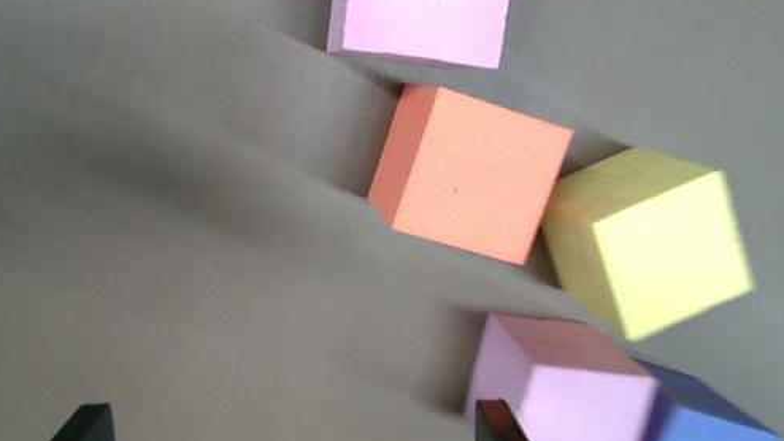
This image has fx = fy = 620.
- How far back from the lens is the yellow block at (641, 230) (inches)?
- 10.2 in
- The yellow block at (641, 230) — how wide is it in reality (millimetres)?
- 86 mm
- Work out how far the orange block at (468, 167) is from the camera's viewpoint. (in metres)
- 0.245 m
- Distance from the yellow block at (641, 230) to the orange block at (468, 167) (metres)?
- 0.083 m
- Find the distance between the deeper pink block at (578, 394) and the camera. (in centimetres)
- 27.4 cm
